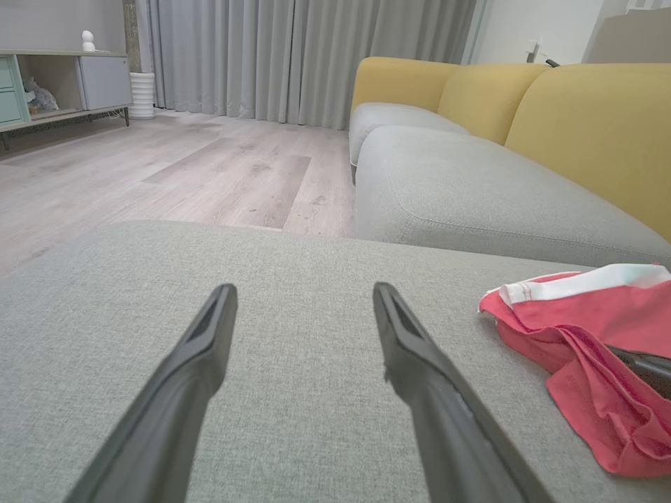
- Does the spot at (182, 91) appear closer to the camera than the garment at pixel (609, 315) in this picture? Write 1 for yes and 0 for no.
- 0
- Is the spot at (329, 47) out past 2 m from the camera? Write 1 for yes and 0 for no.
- 1
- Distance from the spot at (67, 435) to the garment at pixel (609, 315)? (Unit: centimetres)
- About 34.6 cm.
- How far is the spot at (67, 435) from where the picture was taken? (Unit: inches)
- 6.0 in from the camera.
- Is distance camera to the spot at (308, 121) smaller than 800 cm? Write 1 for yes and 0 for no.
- 1
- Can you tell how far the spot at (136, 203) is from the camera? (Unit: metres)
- Its depth is about 1.283 m.
